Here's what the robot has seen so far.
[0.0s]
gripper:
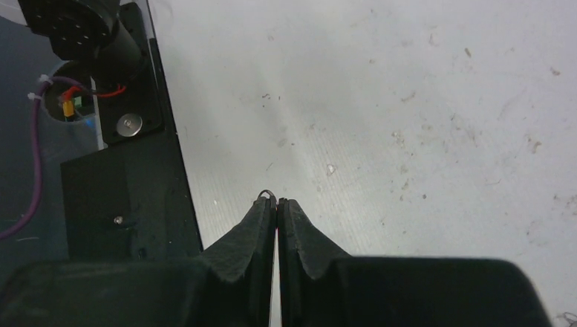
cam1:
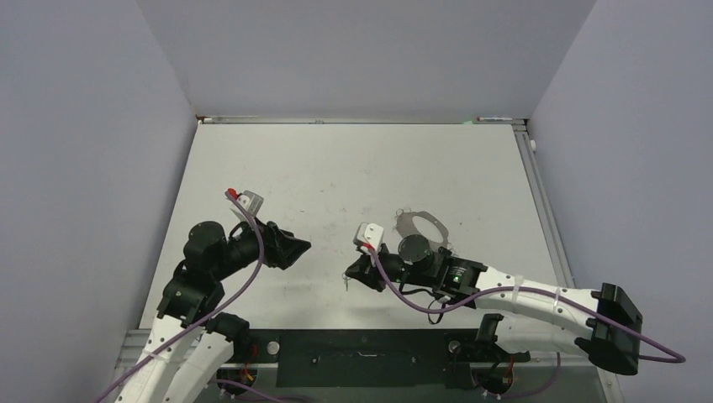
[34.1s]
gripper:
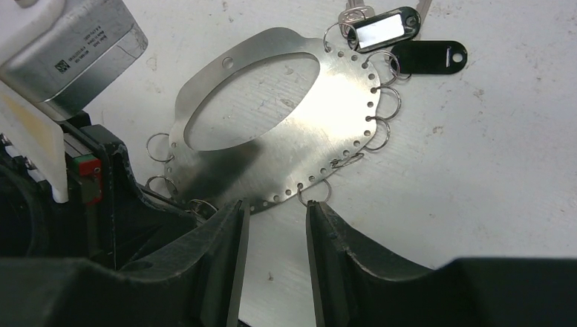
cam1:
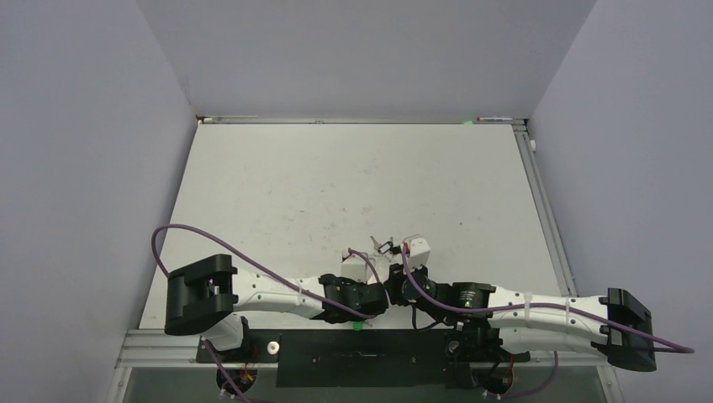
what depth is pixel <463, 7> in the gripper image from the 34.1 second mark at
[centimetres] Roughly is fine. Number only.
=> 21
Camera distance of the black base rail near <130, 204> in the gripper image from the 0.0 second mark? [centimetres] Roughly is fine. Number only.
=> 33
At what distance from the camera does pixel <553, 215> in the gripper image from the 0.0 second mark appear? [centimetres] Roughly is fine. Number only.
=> 30
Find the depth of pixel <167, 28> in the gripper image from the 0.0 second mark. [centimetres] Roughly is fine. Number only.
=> 42
